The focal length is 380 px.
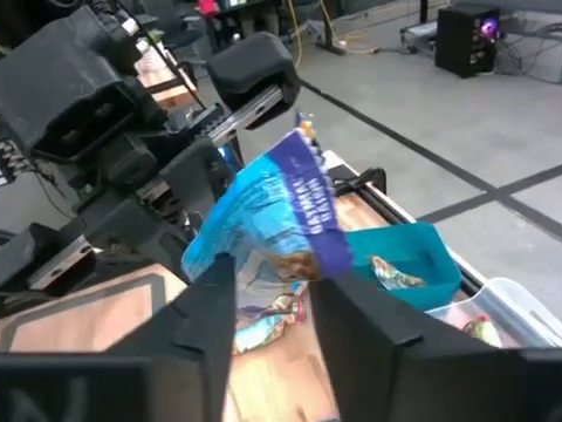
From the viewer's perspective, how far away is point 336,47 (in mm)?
4394

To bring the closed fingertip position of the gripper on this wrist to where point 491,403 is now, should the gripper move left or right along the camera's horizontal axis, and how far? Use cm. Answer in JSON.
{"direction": "right", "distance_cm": 2.2}

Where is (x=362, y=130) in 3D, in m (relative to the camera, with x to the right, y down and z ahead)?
(0.573, -0.573, 2.792)

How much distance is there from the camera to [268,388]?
0.48m

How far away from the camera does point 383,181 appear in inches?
30.70

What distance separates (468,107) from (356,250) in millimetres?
2632

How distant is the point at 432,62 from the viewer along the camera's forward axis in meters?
3.63

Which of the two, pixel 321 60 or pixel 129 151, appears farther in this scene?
pixel 321 60

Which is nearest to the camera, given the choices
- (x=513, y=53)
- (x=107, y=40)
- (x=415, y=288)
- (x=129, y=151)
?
(x=107, y=40)

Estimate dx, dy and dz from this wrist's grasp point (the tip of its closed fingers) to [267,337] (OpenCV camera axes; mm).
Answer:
(-20, 155, 416)

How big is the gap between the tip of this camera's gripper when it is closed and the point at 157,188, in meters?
0.11

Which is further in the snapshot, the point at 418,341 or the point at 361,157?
the point at 361,157

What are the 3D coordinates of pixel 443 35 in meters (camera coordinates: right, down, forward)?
(1.339, -1.455, 3.285)

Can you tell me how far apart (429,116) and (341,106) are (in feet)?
2.35

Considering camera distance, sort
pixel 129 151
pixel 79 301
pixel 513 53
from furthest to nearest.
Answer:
pixel 513 53
pixel 79 301
pixel 129 151

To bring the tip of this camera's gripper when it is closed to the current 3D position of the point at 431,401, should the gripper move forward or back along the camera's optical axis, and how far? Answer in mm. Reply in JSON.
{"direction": "back", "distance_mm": 57}

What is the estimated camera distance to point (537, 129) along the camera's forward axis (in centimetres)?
241.6

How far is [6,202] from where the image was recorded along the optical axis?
255.5 cm

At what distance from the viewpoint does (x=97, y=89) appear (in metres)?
0.14

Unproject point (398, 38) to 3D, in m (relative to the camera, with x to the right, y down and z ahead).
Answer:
(1.285, -1.903, 4.317)

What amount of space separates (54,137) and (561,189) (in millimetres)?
2287

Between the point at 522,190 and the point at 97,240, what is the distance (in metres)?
2.20

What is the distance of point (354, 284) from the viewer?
3.39 inches

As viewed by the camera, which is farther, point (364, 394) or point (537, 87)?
point (537, 87)

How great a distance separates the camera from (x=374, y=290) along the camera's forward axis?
83 millimetres

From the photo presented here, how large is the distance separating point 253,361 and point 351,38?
4.81m

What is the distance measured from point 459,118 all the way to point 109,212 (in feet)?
9.44
